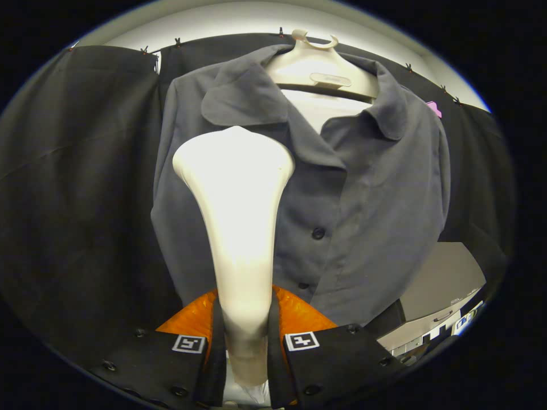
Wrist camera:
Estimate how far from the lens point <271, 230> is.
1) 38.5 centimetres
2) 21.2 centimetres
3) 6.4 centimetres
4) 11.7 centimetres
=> 4
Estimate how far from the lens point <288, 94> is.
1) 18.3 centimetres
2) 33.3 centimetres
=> 1
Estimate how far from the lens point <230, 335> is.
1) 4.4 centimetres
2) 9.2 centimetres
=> 2
